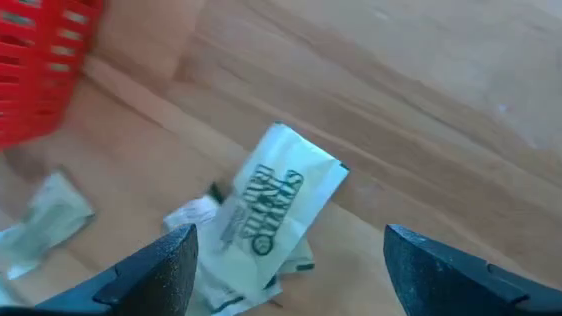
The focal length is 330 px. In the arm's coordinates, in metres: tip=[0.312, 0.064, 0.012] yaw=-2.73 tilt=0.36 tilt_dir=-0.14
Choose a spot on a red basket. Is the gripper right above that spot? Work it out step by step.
Red basket: pixel (13, 46)
Where the gripper would land: (301, 226)
Gap right in the image ≈ -0.091 m
Gap up in the image ≈ 0.063 m
Image right, in the arm's axes = (cos(yaw), sin(yaw)) = (cos(-2.73), sin(-2.73)) = (-0.916, -0.400)
Image up, in the arm's axes = (-sin(yaw), cos(yaw)) = (0.400, -0.916)
Move = gap right * image right + gap up * image up = -0.091 * (-0.916, -0.400) + 0.063 * (0.400, -0.916) = (0.109, -0.021) m
Goal = tip + move = (0.312, 0.064) + (0.109, -0.021) = (0.421, 0.043) m
Length of the move = sqrt(0.109^2 + (-0.021)^2) = 0.111 m
Lined up (within 0.02 m)? 0.111 >= 0.02, so no
